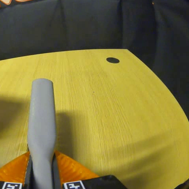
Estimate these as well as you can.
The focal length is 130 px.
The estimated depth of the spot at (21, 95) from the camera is 314 mm.
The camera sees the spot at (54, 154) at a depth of 116 mm.
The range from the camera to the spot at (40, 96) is 138 mm.
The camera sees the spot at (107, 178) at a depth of 74 mm.
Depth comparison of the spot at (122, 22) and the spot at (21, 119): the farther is the spot at (122, 22).
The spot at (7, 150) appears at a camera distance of 183 mm.
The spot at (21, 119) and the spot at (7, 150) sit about 94 mm from each other.
